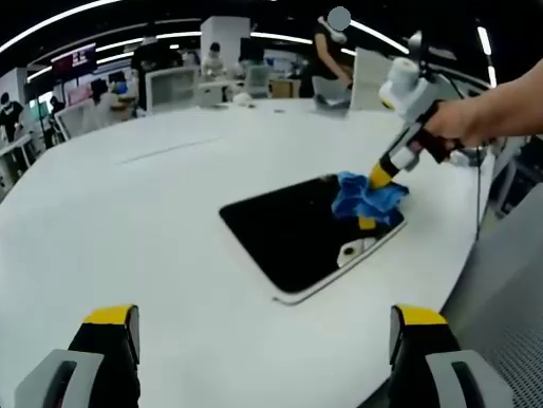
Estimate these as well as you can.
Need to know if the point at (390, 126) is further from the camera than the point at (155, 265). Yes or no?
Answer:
Yes.
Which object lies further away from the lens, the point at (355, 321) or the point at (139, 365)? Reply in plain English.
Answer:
I'd go with the point at (355, 321).
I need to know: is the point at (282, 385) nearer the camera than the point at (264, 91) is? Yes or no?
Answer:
Yes.
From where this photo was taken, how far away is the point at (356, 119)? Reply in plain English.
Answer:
It's about 89.9 cm away.
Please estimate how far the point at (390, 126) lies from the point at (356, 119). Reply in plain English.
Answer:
Around 17.8 cm.
